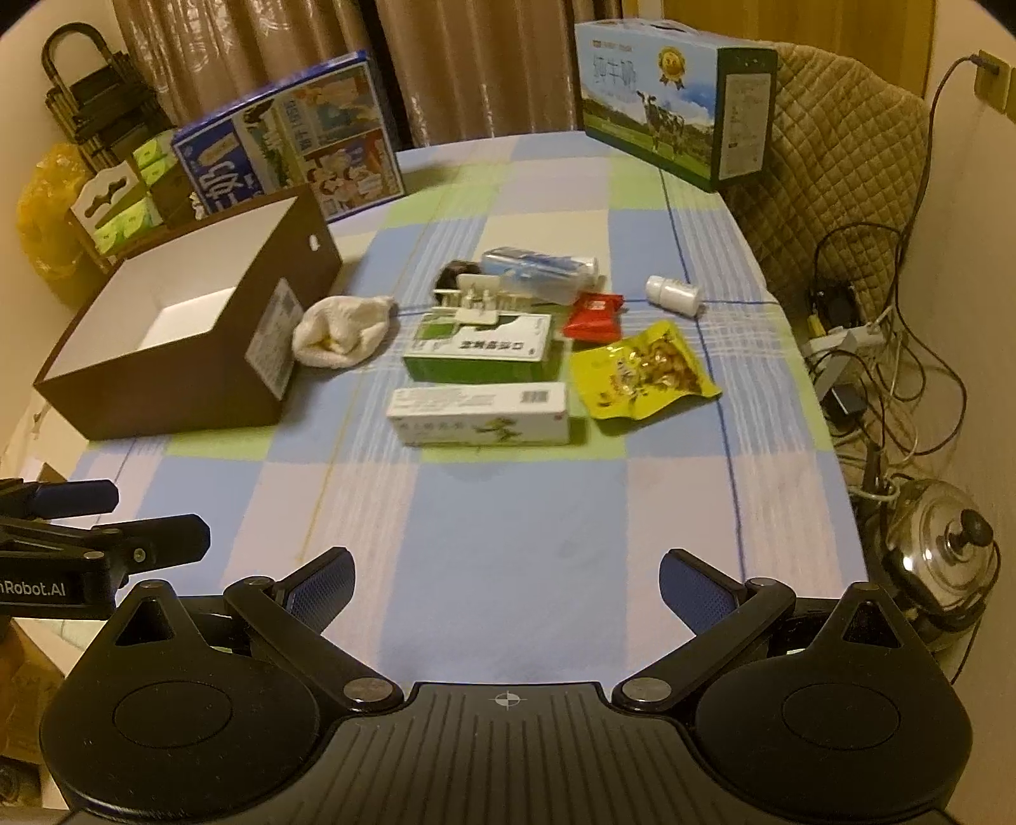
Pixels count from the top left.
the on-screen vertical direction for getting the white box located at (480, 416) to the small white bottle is up
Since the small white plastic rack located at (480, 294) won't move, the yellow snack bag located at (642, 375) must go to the left in the image to meet it.
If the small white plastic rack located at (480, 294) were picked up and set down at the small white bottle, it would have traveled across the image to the right.
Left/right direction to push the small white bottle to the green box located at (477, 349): left.
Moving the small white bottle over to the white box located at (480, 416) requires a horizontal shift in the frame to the left.
